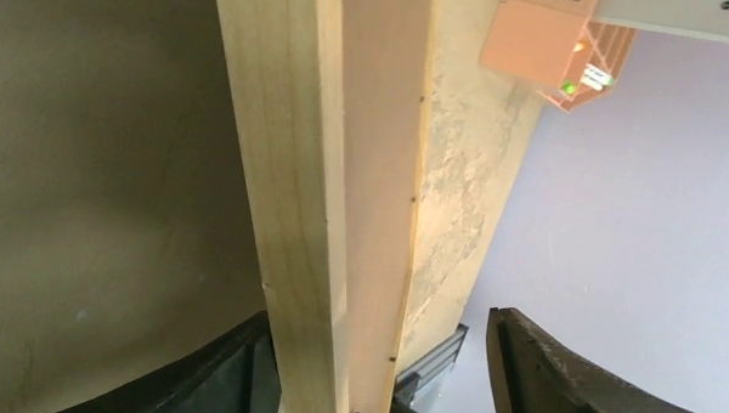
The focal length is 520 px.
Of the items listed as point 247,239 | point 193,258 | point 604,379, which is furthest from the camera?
point 247,239

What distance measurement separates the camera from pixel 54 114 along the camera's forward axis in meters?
0.213

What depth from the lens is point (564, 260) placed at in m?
0.826

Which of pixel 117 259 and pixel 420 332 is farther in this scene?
pixel 420 332

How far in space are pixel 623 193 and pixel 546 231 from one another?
0.445ft

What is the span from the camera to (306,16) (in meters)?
0.089

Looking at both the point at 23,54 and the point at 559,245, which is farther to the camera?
the point at 559,245

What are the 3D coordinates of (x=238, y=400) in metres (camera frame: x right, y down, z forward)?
(-0.025, 0.039, 0.106)

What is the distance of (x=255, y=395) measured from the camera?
0.116 metres

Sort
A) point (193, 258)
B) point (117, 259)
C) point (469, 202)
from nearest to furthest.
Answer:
point (117, 259) < point (193, 258) < point (469, 202)

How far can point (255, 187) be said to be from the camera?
0.111 meters

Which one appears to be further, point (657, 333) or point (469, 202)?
point (657, 333)

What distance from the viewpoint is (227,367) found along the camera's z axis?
100mm

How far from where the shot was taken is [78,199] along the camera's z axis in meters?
0.235

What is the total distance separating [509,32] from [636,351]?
55.4cm

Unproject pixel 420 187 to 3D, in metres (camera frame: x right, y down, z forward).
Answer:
(0.054, -0.017, 0.491)

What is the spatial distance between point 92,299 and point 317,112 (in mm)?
213

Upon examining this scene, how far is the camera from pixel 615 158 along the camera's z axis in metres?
0.782

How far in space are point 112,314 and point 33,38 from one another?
136 millimetres

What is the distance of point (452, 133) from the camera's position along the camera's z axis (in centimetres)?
54.5

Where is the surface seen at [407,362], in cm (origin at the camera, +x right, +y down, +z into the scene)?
(6.4, 22.6, 74.5)

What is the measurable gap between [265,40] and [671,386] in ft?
2.850

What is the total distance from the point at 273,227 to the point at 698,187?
791mm
